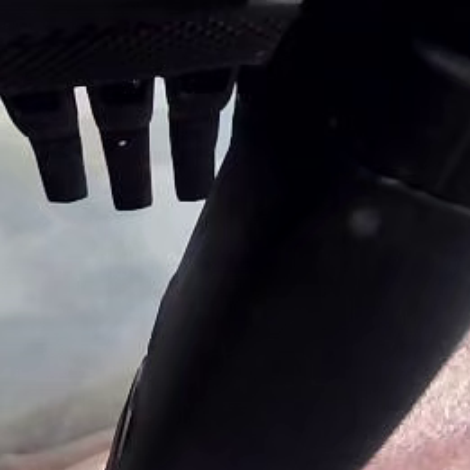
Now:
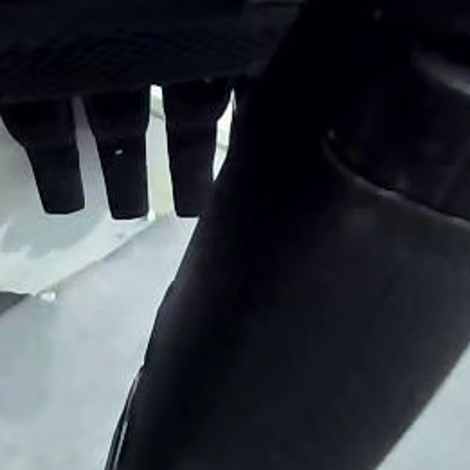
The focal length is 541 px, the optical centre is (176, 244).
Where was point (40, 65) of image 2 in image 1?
on the gripper
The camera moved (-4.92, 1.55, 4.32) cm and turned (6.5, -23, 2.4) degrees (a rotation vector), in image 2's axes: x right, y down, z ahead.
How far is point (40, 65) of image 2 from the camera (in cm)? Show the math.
In image 1: it moves with the camera, so can't triangulate
Depth ~ 7.1 cm
